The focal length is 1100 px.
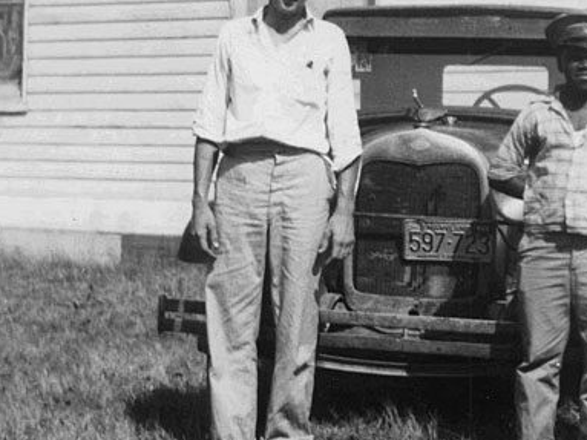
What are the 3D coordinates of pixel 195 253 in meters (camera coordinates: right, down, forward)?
(-0.40, 0.14, 4.45)

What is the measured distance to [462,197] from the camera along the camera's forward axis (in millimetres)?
4871

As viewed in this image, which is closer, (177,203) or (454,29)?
(454,29)

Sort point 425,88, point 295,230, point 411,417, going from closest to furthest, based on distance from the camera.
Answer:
point 295,230 → point 411,417 → point 425,88

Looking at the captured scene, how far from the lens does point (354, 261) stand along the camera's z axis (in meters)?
5.03

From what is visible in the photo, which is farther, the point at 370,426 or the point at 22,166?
the point at 22,166

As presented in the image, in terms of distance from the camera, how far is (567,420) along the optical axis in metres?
5.25

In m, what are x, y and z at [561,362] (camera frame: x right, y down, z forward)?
(1.04, 0.56, 4.38)

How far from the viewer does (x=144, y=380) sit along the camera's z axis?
5727 mm

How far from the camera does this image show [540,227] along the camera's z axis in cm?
423

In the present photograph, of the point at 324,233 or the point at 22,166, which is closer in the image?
the point at 324,233

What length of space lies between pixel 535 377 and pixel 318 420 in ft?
4.07

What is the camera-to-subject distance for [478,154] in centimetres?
490

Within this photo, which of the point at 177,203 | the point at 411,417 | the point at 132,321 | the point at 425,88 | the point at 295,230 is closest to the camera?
the point at 295,230

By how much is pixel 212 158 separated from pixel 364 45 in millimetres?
1879

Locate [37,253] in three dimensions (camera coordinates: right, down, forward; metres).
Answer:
(-2.52, 0.33, 10.73)

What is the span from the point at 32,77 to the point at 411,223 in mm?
6911

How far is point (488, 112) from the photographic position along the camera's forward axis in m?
5.35

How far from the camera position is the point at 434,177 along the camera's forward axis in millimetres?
4898

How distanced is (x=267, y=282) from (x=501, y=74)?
218 centimetres

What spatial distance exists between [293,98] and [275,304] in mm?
781

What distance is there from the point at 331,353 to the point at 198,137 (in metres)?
1.19

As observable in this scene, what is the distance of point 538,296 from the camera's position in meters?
4.21
